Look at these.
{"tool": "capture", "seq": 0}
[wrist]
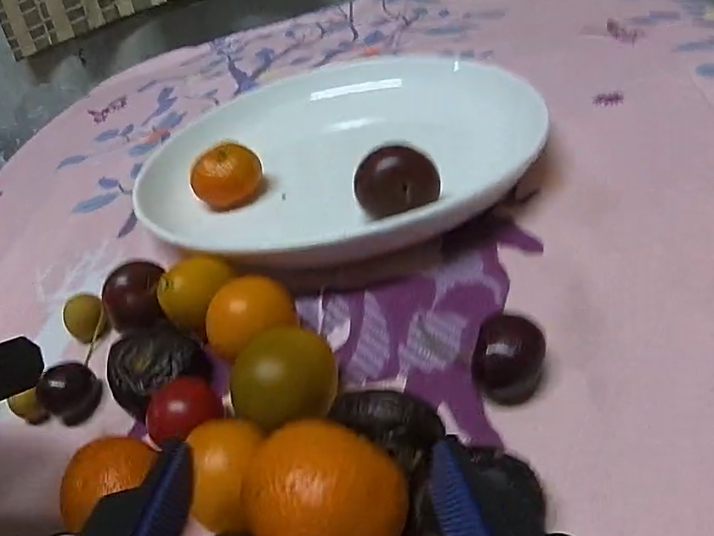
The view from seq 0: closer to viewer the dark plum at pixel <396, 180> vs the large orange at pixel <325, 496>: the large orange
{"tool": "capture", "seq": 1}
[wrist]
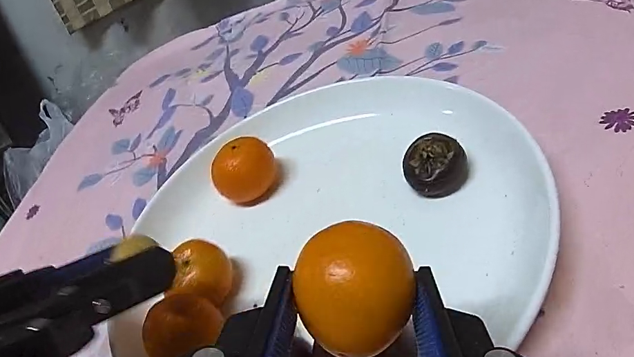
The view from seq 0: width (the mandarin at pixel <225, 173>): 0.044m
